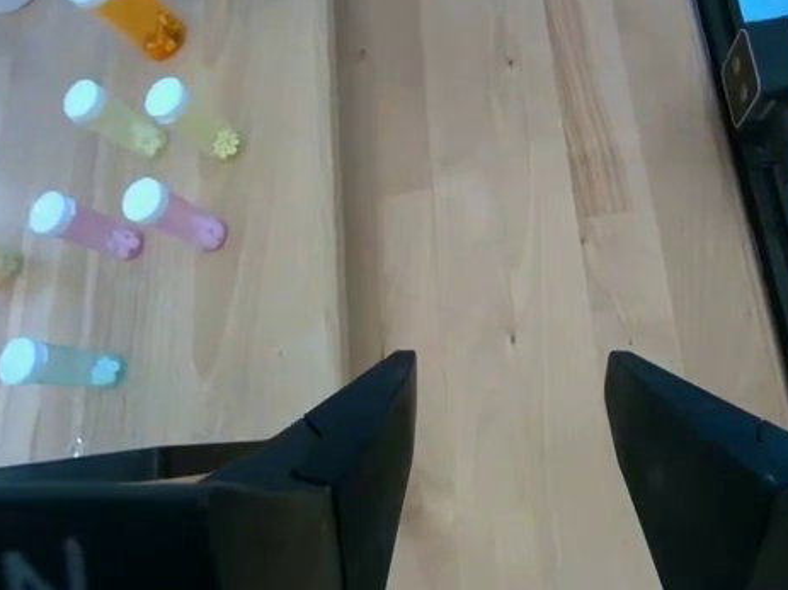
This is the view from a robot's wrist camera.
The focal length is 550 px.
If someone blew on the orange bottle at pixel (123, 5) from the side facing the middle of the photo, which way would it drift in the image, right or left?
left
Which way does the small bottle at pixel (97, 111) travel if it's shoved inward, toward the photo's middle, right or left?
right
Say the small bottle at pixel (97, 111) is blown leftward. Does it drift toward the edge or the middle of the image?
the edge
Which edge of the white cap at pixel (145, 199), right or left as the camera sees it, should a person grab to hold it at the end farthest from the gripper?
left
